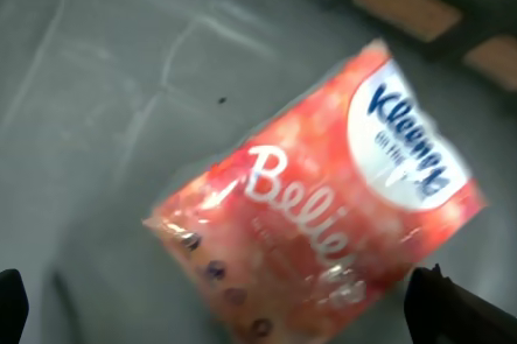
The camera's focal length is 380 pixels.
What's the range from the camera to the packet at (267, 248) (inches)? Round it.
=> Roughly 4 inches.
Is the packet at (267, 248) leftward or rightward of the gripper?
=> Hmm, right.
